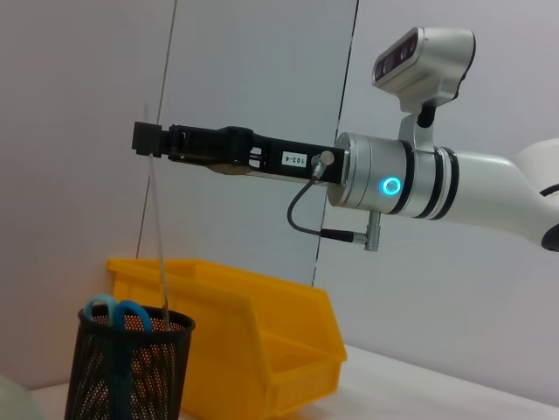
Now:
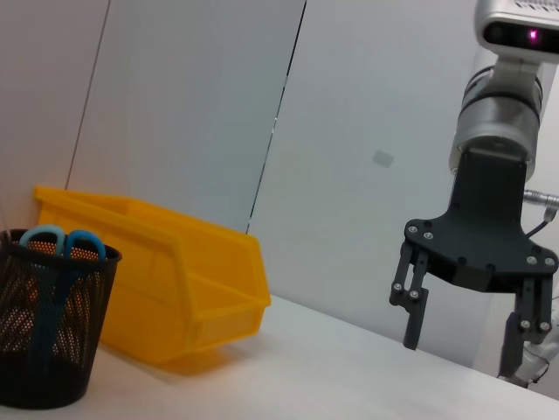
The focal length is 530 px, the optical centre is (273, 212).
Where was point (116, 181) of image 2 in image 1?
[183, 244]
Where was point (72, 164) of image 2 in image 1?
[141, 233]
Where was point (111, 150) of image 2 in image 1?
[176, 216]
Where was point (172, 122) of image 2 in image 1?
[231, 181]
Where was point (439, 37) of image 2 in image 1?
[493, 65]
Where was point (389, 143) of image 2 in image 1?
hidden
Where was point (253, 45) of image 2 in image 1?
[303, 97]
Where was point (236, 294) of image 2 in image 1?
[310, 350]
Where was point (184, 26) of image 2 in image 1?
[236, 89]
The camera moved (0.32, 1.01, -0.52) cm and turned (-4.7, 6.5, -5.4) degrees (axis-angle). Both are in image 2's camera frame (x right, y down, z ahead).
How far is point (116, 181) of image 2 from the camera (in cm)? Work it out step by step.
Match in image 1: (183, 244)
Lens distortion: small
Corrected for the turn = (183, 244) rotated by (4.7, -6.5, 5.4) degrees = (119, 189)
Shift in y = 189 − 181 = 8 px, too small to triangulate
Estimated depth ≈ 62.1 cm
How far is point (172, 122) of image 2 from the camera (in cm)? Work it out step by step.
Match in image 1: (231, 181)
Lens distortion: small
Corrected for the turn = (231, 181) rotated by (4.7, -6.5, 5.4) degrees = (174, 129)
Shift in y = 129 − 122 = 7 px, too small to triangulate
Estimated depth ≈ 67.9 cm
